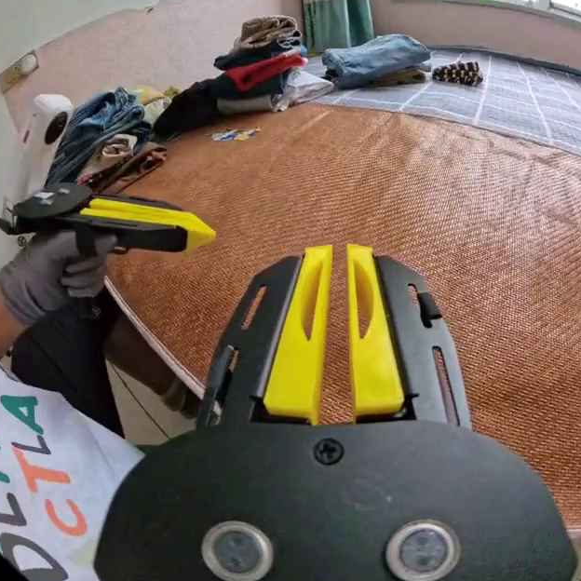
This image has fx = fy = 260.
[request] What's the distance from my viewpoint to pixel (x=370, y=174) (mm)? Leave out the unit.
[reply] 467
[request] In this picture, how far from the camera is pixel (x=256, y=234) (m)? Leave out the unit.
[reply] 0.437
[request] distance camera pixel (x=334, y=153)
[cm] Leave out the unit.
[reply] 54.7
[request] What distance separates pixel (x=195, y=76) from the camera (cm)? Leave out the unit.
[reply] 133.5
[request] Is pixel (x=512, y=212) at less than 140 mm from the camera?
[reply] No.
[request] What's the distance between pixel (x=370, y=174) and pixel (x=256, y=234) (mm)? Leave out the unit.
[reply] 254
